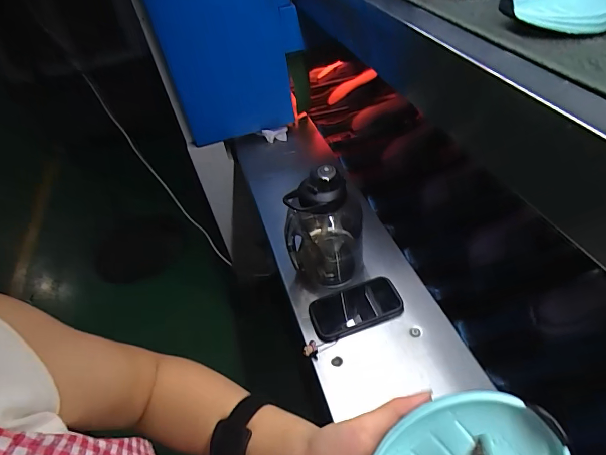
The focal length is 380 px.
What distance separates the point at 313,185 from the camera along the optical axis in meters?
0.60

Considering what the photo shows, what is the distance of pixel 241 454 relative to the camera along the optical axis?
31.7 centimetres

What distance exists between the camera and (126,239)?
1.85 m

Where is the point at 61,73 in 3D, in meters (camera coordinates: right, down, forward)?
(-0.860, -0.549, 1.419)

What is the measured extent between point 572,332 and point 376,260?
33.6 centimetres

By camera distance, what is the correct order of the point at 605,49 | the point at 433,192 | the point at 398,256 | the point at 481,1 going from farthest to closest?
the point at 433,192 > the point at 398,256 > the point at 481,1 > the point at 605,49

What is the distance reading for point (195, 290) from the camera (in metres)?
1.76

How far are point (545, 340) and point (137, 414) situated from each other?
584mm

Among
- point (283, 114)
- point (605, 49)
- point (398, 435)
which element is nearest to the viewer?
point (398, 435)

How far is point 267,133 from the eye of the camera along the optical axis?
44.11 inches

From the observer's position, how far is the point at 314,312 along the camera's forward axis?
672 millimetres

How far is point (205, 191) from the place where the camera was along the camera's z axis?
1.32 metres

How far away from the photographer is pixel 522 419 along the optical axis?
0.23m

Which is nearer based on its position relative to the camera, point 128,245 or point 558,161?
point 558,161

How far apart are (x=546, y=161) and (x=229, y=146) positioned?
830 millimetres

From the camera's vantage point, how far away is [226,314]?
171.0cm

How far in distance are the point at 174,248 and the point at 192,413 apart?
155.3cm

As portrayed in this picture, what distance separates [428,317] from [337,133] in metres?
0.74

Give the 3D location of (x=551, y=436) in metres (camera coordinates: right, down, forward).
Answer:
(0.143, 0.120, 0.214)

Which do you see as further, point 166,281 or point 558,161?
point 166,281

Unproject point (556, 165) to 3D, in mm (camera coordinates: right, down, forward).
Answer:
(538, -131, 789)

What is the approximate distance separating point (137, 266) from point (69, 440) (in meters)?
1.70

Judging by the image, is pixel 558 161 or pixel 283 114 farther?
pixel 283 114
